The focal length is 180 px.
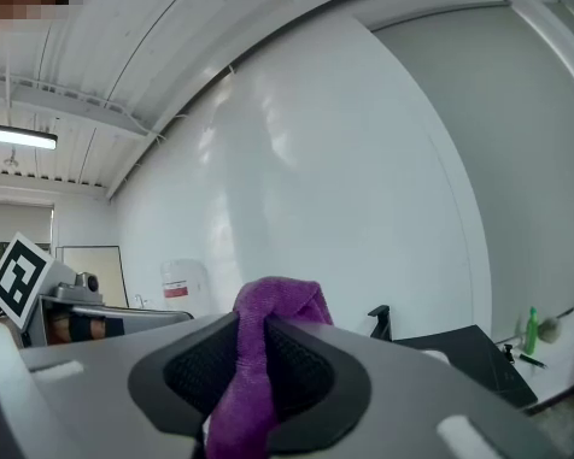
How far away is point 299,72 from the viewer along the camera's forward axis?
0.938 m

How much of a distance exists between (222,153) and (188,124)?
0.703 meters

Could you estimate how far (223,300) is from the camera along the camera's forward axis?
3.867 feet

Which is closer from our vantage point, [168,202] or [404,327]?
[404,327]

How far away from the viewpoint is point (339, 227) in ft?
2.787

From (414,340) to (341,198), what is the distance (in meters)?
0.721

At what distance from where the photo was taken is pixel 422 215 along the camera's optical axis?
0.690 meters

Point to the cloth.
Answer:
(252, 384)

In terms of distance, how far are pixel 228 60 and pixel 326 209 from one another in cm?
139.0

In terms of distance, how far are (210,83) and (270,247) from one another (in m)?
1.633

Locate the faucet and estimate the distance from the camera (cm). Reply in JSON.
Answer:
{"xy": [379, 322], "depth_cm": 68.7}

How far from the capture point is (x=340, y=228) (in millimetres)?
847

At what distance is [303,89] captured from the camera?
3.053 feet

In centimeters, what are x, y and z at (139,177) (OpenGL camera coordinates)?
(-204.5, 73.3, -200.1)

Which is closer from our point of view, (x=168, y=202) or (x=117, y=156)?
(x=168, y=202)

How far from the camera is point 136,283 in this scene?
198.1 cm

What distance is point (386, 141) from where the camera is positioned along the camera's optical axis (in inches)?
29.53

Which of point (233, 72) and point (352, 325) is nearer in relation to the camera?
point (352, 325)

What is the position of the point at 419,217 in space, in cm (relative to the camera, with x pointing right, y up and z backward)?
(55.7, 4.8, -69.6)
